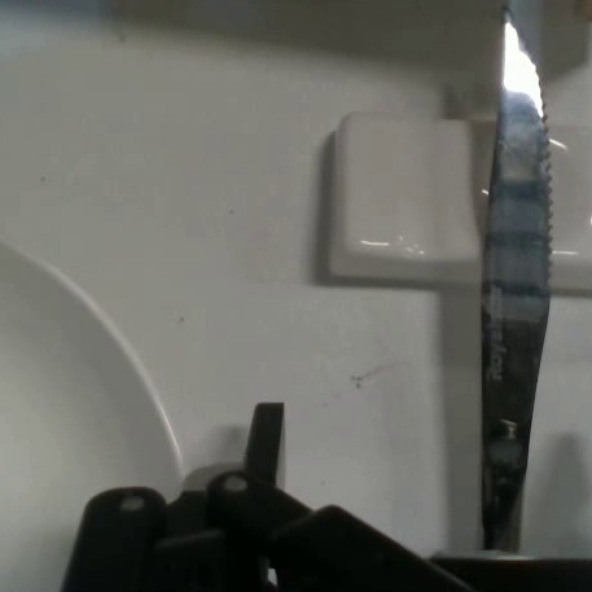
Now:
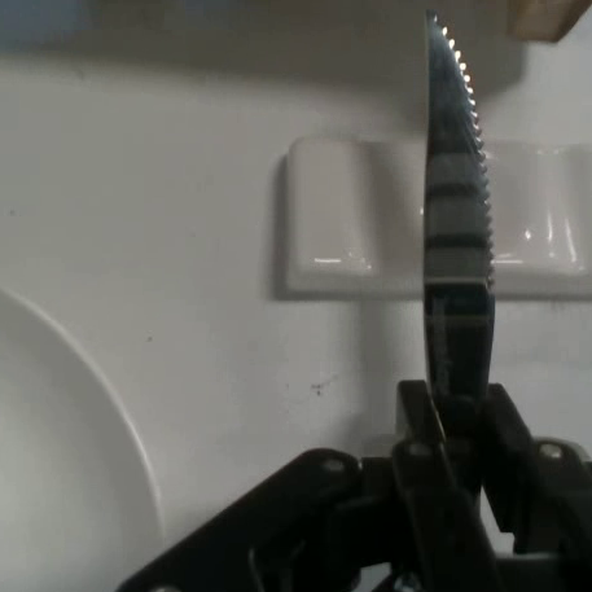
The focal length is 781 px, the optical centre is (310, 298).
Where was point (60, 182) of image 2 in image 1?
[96, 151]
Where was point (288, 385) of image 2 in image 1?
[327, 375]
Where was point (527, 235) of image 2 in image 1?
out of view
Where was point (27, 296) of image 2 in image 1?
[57, 269]
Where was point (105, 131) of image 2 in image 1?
[145, 99]
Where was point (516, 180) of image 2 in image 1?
[581, 167]
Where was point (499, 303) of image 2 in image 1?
[556, 301]
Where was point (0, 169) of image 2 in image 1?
[34, 134]
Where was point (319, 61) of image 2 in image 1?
[373, 35]
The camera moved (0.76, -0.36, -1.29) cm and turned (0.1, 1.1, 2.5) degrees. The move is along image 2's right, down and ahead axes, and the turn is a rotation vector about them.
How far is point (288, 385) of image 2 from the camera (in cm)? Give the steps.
In image 1: (327, 375)
Lens distortion: small
With the camera's turn undone = (327, 375) rotated by (-0.1, -1.1, -2.5) degrees = (315, 376)
Disparity in x = 315 − 288 = 27 px
Pixels from centre = 315 − 310 = 5 px
Depth = (focal length × move right − pixels from centre × move ahead) ÷ disparity = (781 × 0.76 − 5 × (-1.29)) ÷ 27 = (593.56 − (-6.45)) ÷ 27 = 600.01 ÷ 27 = 22.2 cm
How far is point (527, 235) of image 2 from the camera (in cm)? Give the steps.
In image 1: out of view, so can't triangulate
Depth ≈ 21.7 cm
